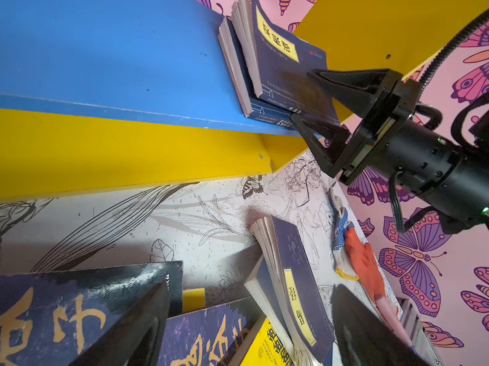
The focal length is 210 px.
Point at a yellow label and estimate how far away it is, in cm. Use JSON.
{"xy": [282, 44], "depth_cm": 28.3}
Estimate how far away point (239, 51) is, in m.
0.25
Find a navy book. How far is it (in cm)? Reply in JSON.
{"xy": [39, 317], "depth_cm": 14.4}
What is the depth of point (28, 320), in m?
0.14
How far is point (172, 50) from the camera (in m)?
0.21
